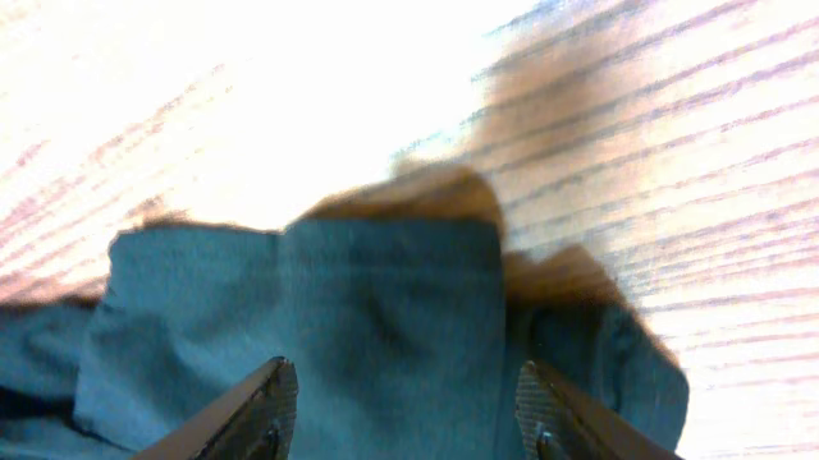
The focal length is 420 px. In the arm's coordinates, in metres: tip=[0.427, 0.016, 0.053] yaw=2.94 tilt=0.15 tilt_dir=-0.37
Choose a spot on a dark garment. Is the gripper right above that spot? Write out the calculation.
Dark garment: pixel (365, 299)
Going straight down, the gripper lands at: (428, 275)
Offset right in the image ≈ -0.021 m
Offset up in the image ≈ -0.009 m
Image right, in the arm's axes = (cos(yaw), sin(yaw)) = (cos(2.94), sin(2.94)) = (-0.980, 0.200)
Image up, in the arm's axes = (-sin(yaw), cos(yaw)) = (-0.200, -0.980)
Move = offset right × image right + offset up × image up = -0.021 × (-0.980, 0.200) + (-0.009) × (-0.200, -0.980) = (0.022, 0.005) m
Goal = tip + move = (0.427, 0.016) + (0.022, 0.005) = (0.449, 0.021) m
Length of the move = √(0.022² + 0.005²) = 0.023 m
Lined up (within 0.02 m)? 0.023 ≥ 0.02, so no
